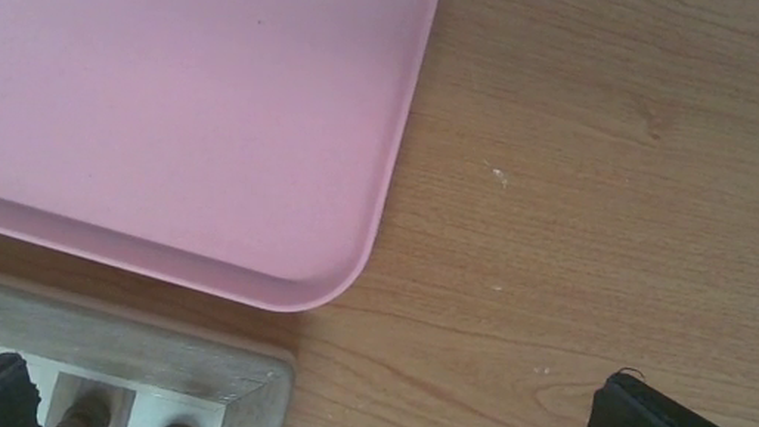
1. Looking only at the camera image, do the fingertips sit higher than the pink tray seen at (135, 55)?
No.
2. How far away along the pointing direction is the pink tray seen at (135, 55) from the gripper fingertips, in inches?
6.7 in.
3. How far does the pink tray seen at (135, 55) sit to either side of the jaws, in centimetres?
7.8 cm to the left.
